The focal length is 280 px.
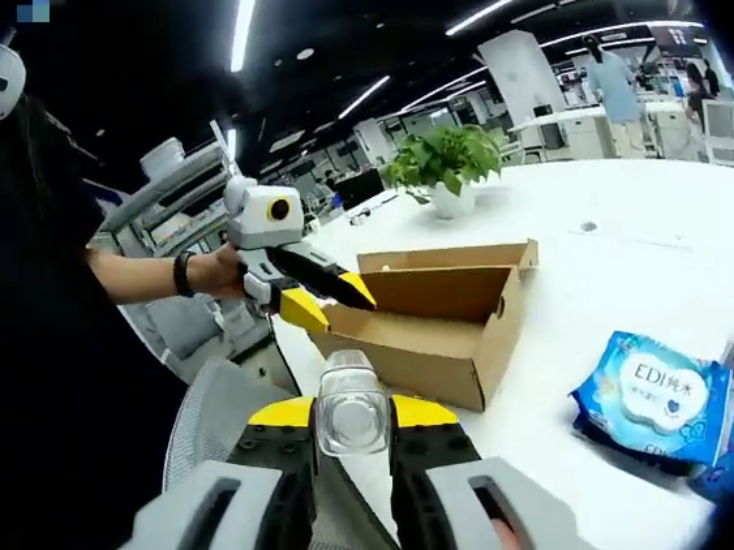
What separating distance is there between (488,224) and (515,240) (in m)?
0.14

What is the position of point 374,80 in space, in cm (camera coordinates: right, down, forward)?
(20.2, -380.5, 440.1)

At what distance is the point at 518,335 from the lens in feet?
1.01

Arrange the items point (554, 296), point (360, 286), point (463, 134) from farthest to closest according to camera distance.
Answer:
point (463, 134) → point (554, 296) → point (360, 286)

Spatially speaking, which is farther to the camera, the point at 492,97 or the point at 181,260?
the point at 492,97

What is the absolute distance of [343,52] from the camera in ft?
9.81

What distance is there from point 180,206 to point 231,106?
157.6 centimetres

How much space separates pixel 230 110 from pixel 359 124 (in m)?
3.08

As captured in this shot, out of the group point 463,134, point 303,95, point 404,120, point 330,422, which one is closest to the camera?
point 330,422

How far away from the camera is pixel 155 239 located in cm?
324.9

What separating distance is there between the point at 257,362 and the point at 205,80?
3.08 m

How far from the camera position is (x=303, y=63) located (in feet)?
9.32

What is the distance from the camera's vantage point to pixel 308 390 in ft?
1.38

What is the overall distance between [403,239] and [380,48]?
13.651 feet

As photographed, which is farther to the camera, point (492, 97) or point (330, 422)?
point (492, 97)

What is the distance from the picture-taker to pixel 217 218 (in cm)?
217.1

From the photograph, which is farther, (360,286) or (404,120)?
(404,120)

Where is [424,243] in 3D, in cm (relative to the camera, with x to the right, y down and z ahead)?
(16.1, -9.0, 75.8)

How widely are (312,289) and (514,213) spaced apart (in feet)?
1.99

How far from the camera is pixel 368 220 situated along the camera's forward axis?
132.3cm

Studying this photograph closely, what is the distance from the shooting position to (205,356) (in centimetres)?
173.2

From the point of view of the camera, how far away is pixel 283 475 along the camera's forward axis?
2.21 inches

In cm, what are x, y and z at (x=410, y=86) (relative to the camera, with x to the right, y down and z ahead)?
(98.1, -407.5, 490.6)
